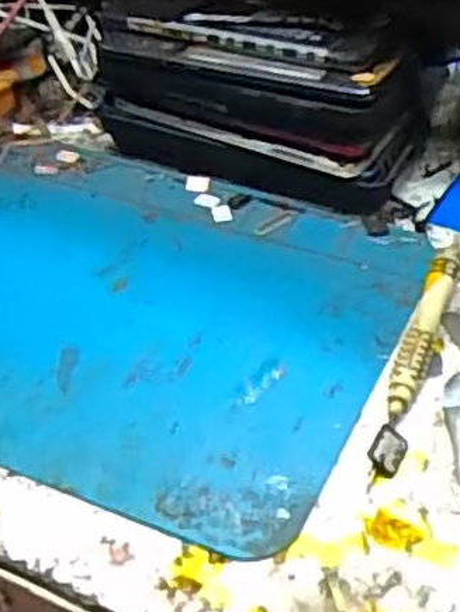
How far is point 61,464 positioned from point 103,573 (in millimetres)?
53

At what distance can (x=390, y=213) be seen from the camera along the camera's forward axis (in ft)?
1.52

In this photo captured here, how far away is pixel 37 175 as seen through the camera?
20.44 inches

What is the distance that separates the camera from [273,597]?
307 millimetres

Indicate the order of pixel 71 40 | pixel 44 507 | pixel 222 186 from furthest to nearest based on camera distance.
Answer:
pixel 71 40, pixel 222 186, pixel 44 507

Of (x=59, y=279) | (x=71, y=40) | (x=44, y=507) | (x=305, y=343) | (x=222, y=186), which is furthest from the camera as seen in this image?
(x=71, y=40)

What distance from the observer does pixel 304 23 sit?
0.46 m

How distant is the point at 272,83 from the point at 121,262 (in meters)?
0.12

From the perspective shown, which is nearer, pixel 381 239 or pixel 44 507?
pixel 44 507

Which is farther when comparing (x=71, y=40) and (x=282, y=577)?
(x=71, y=40)

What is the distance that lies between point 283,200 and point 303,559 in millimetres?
214

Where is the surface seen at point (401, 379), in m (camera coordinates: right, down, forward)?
(0.070, 0.030, 0.365)

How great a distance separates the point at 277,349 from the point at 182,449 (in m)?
0.07

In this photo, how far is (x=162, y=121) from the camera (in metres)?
0.49

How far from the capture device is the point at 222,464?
0.35 meters

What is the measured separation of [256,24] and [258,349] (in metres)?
0.18

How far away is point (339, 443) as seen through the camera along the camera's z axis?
1.162ft

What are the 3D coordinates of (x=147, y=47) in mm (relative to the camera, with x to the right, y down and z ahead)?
(-45, -139, 481)

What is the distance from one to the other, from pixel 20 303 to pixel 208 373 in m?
0.11

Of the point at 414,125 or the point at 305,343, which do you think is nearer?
the point at 305,343

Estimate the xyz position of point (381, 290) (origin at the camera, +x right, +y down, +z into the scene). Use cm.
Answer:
(7.1, -0.7, 41.8)

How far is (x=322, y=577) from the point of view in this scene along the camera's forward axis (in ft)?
1.02

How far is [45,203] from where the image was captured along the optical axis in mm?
499
